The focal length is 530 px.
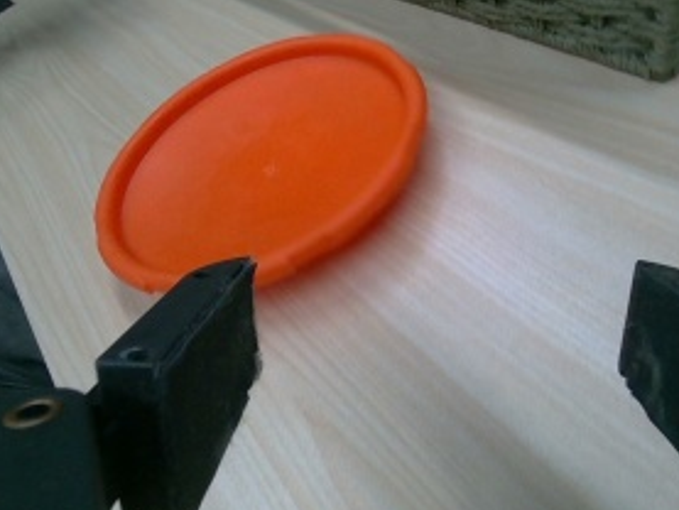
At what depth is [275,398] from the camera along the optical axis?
7.04 inches

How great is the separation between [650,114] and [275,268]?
14.8cm

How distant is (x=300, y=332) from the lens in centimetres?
19.0

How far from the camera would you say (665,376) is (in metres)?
0.08

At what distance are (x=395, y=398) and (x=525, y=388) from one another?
3.9 centimetres

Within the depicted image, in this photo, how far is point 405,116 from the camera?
20.7cm

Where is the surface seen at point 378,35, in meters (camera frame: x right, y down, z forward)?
(0.021, -0.117, 0.283)

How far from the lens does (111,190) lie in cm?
25.0

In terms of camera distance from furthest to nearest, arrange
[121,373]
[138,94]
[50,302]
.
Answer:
[138,94] → [50,302] → [121,373]

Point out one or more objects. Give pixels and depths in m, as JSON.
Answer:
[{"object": "disc", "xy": [265, 158], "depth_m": 0.245}]

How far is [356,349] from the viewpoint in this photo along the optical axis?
17.7 cm

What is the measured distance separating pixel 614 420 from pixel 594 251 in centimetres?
5.5

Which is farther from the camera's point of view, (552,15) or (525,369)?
(552,15)

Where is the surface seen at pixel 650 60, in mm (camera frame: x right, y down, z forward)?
(117, -73, 189)

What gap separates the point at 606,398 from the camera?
0.14m

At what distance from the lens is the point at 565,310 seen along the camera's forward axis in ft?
0.52

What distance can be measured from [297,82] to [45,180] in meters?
0.16

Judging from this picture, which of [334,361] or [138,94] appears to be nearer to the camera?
[334,361]
